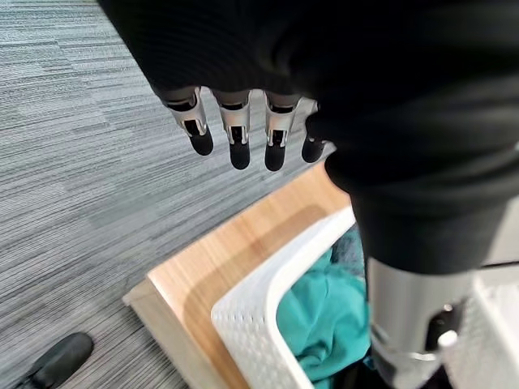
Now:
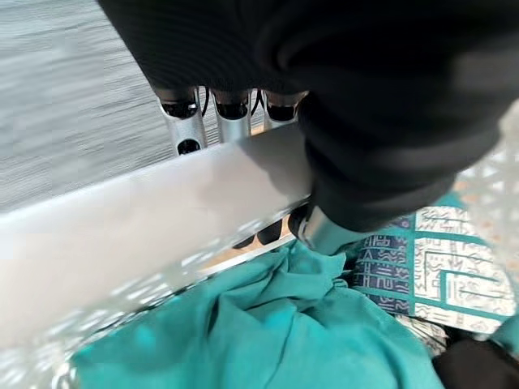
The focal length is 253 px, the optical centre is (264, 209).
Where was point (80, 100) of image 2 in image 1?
[54, 121]
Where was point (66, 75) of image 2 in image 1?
[39, 95]
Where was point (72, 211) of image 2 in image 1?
[258, 281]
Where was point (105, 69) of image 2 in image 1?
[79, 92]
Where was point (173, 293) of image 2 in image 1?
hidden
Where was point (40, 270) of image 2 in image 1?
[252, 302]
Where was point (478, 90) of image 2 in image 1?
on the gripper
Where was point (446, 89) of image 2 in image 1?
on the gripper
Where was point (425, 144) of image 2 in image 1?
on the gripper
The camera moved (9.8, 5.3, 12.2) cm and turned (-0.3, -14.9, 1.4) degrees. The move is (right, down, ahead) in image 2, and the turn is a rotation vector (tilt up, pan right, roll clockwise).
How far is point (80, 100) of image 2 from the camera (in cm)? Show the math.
In image 1: (54, 121)
Lens distortion: small
With the camera's turn undone = (54, 121) rotated by (0.3, 14.9, -1.4) degrees = (145, 137)
Disparity in x = 145 - 80 = 65 px
Pixels from centre = 145 - 264 = -119 px
Depth = (focal length * move right - pixels from centre * move ahead) / disparity = (253 * 9.8 - (-119) * 12.2) / 65 = (2479.4 - (-1451.8)) / 65 = 3931.2 / 65 = 60.5 cm
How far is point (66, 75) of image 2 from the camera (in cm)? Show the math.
In image 1: (39, 95)
Lens distortion: small
With the camera's turn undone = (39, 95) rotated by (0.3, 14.9, -1.4) degrees = (134, 116)
Disparity in x = 134 - 66 = 68 px
Pixels from centre = 134 - 264 = -130 px
Depth = (focal length * move right - pixels from centre * move ahead) / disparity = (253 * 9.8 - (-130) * 12.2) / 68 = (2479.4 - (-1586)) / 68 = 4065.4 / 68 = 59.8 cm
